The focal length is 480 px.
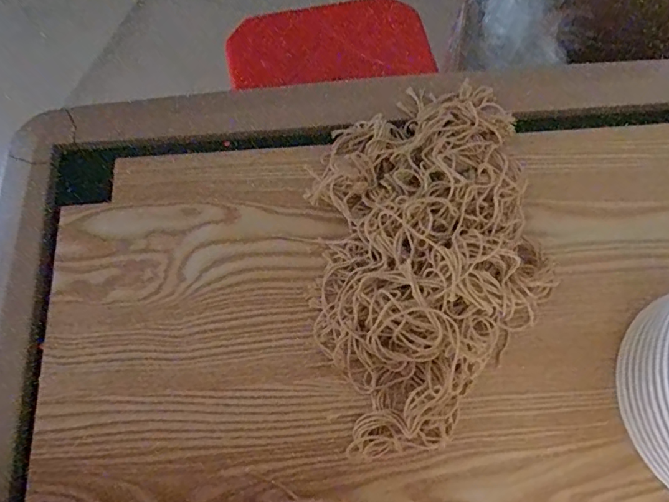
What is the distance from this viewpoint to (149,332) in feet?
1.186

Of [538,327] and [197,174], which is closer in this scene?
[538,327]

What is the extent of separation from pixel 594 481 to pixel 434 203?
21.9 cm

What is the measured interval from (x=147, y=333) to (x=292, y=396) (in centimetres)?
12.0

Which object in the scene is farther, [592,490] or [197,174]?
[197,174]

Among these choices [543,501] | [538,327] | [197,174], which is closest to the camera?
[543,501]

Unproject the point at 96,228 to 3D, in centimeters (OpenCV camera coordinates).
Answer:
(-19.2, -1.8, 38.6)

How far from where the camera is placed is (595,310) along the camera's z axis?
365 millimetres

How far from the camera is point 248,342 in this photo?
0.358 meters

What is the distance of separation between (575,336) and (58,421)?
0.384m

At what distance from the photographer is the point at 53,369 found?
0.354m

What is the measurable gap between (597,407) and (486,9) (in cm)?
59.8

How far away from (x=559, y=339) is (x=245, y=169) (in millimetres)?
284

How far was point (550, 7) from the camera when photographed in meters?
0.739

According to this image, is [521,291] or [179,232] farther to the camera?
[179,232]

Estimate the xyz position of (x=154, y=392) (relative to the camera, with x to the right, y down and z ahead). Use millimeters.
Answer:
(-132, 104, 349)

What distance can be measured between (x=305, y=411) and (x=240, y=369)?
57 millimetres

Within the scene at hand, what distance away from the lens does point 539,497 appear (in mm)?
324

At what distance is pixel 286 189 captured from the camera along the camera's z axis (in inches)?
15.61

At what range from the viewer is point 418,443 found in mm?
330

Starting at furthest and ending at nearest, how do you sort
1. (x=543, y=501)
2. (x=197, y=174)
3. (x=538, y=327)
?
(x=197, y=174), (x=538, y=327), (x=543, y=501)

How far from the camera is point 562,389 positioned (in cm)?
34.8

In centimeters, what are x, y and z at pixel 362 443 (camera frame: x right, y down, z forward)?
(1.9, 13.1, 32.6)
